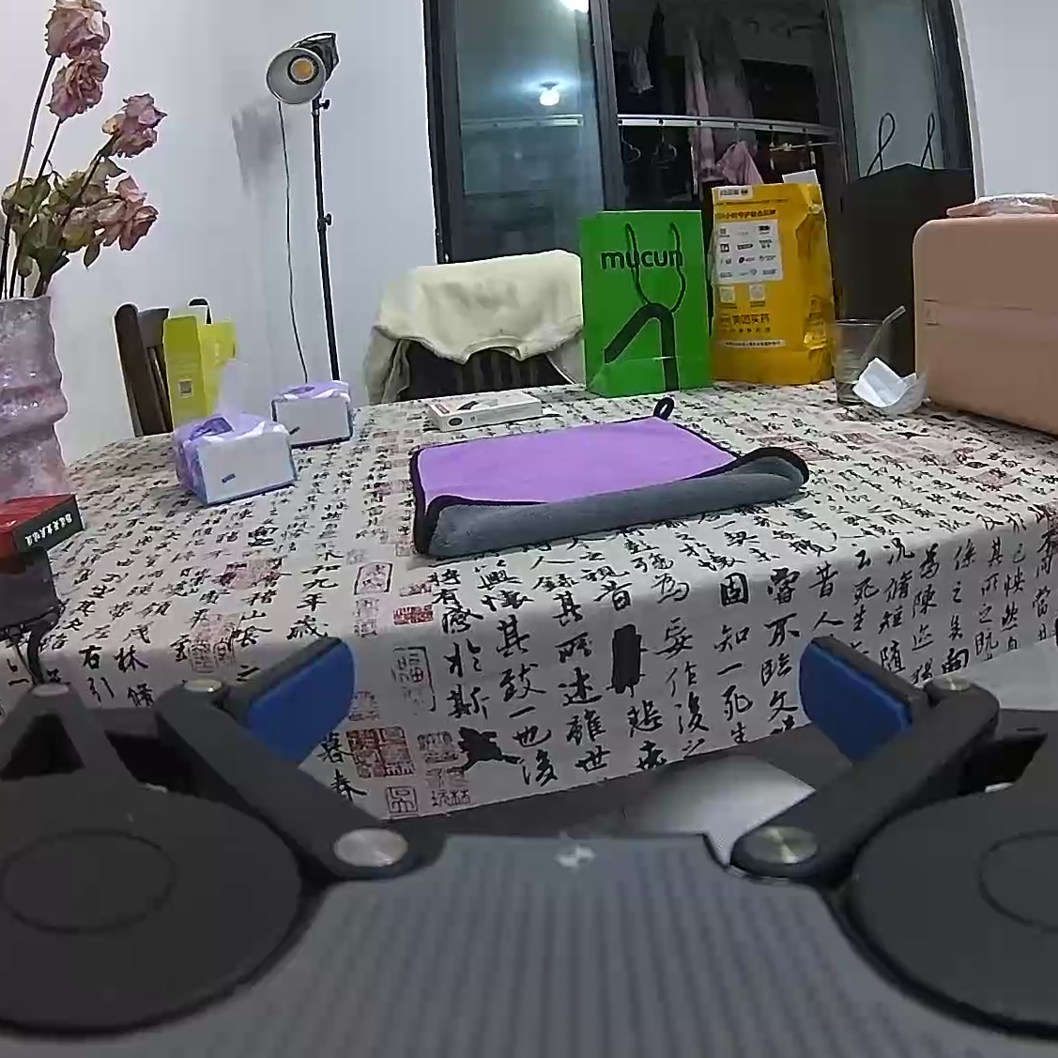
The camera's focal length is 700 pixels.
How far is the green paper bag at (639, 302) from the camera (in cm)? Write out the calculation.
Actual size ≈ 18.2 cm
Opposite edges: (582, 305), (706, 299)
Apparent size = √((706 - 582)² + (305 - 299)²) = 124 px
Depth = focal length × actual size / apparent size = 700 × 18.2 / 124 = 102.7 cm
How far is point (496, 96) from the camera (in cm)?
226.4
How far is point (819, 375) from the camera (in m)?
1.013
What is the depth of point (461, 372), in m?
1.780
